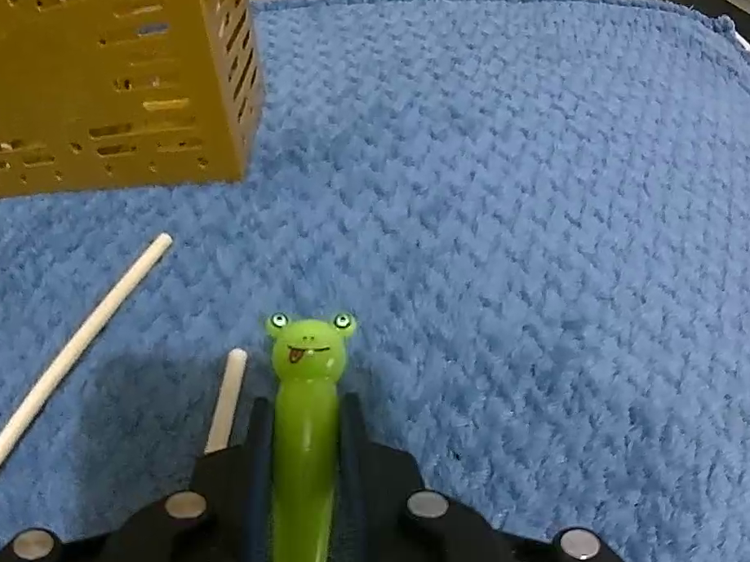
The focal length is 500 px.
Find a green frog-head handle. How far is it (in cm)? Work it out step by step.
Position in the image: (308, 348)
Endpoints: (272, 348), (344, 348)
Size in the image = 344 − 272 = 72 px
Real size ≈ 1.7 cm
Depth = focal length × real size ÷ size in the image = 500 × 1.7 ÷ 72 = 11.8 cm
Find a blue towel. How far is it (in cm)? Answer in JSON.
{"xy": [634, 307], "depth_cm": 15.2}
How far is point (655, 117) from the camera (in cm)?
21.8
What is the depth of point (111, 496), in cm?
13.3
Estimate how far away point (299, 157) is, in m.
0.218
